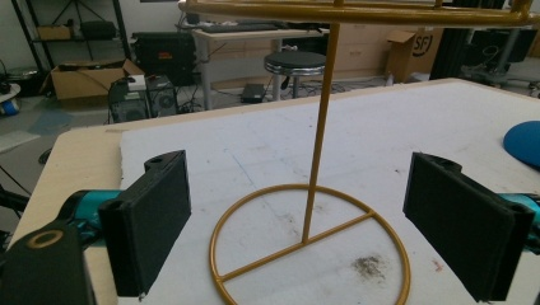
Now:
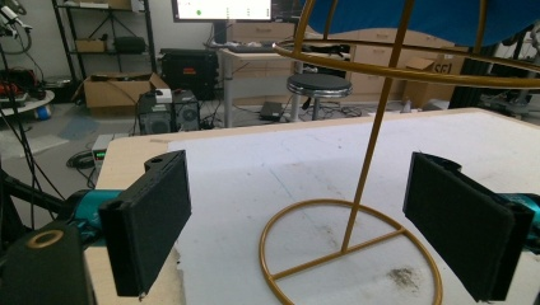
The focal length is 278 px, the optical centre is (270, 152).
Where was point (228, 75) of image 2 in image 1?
[204, 58]
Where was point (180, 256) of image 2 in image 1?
hidden
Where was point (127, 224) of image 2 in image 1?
on the gripper
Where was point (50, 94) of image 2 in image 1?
[15, 87]
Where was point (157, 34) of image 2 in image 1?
[127, 17]
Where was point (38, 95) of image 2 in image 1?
[2, 89]
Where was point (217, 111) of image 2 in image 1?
[194, 96]
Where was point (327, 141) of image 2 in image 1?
[298, 121]
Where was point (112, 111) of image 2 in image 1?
[86, 102]
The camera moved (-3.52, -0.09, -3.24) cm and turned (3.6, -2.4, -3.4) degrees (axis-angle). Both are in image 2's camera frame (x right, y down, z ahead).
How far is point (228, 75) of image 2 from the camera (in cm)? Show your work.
Same point in image 1: (204, 58)
Lens distortion: small
Without the rotation = (204, 58) rotated by (-3.6, 2.4, 3.4) degrees = (222, 75)
Shift in x = 222 - 228 = -6 px, too small to triangulate
Depth by eye ~ 185.7 cm
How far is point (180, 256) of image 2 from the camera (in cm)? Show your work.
Same point in image 1: hidden, so can't triangulate
Depth by eye ~ 25.0 cm
